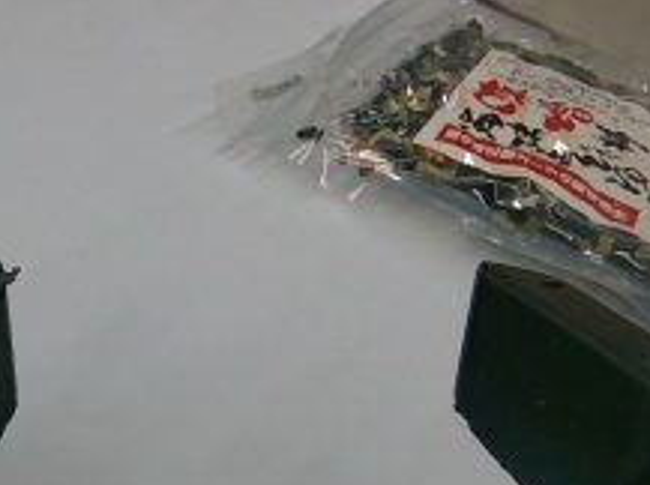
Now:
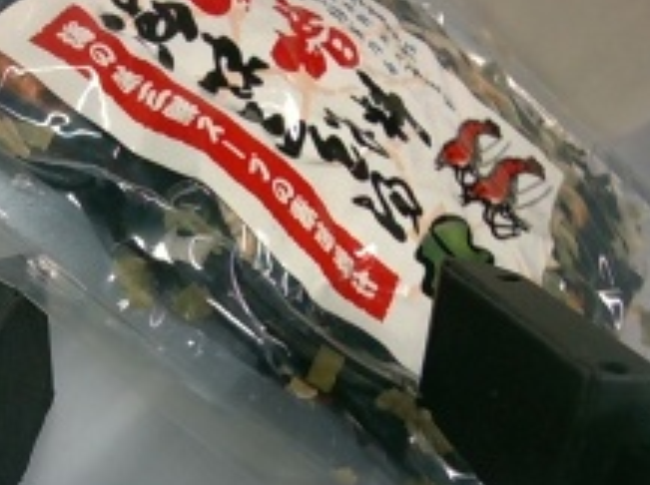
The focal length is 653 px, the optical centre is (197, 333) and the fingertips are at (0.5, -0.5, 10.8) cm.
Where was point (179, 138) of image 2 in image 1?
[511, 164]
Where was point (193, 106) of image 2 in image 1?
[512, 152]
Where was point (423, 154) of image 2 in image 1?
[645, 156]
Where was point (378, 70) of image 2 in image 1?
[607, 122]
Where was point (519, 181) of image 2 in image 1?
out of view
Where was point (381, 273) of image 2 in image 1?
[628, 209]
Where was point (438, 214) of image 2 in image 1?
out of view
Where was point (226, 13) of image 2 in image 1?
[515, 112]
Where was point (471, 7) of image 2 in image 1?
out of view
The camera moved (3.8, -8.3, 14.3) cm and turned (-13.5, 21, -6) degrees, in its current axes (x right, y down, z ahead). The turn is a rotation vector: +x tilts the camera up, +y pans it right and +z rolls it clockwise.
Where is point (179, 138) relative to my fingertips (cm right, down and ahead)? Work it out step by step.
In image 1: (511, 164)
Lens distortion: small
Corrected for the turn = (511, 164) rotated by (13.5, -21, 6) degrees = (287, 35)
Parallax in x = 287 - 179 = 108 px
Pixels from centre = 287 - 197 = 90 px
Depth = (focal length · move right - pixels from centre · move ahead) / parallax = (653 · 3.8 - 90 · 14.3) / 108 = (2481.4 - 1287) / 108 = 1194.4 / 108 = 11.1 cm
Right of the camera = (x - centre x) · depth / focal length = (179 - 197) · 11.1 / 653 = -0.3 cm
Down from the camera = (y - centre y) · depth / focal length = (138 - 333) · 11.1 / 653 = -3.3 cm
Offset = (right, down, depth) - fingertips = (-0.3, -3.3, 11.1) - (0.5, -0.5, 10.8) = (-0.8, -2.8, 0.3) cm
Between the fingers? no
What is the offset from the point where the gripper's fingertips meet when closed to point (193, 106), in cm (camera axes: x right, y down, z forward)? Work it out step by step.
In image 1: (512, 152)
Lens distortion: small
Corrected for the turn = (512, 152) rotated by (13.5, -21, 6) degrees = (290, 23)
Parallax in x = 290 - 193 = 97 px
Pixels from centre = 290 - 197 = 93 px
Depth = (focal length · move right - pixels from centre · move ahead) / parallax = (653 · 3.8 - 93 · 14.3) / 97 = (2481.4 - 1329.9) / 97 = 1151.5 / 97 = 11.9 cm
Right of the camera = (x - centre x) · depth / focal length = (193 - 197) · 11.9 / 653 = -0.1 cm
Down from the camera = (y - centre y) · depth / focal length = (106 - 333) · 11.9 / 653 = -4.1 cm
Offset = (right, down, depth) - fingertips = (-0.1, -4.1, 11.9) - (0.5, -0.5, 10.8) = (-0.6, -3.6, 1.1) cm
Between the fingers? no
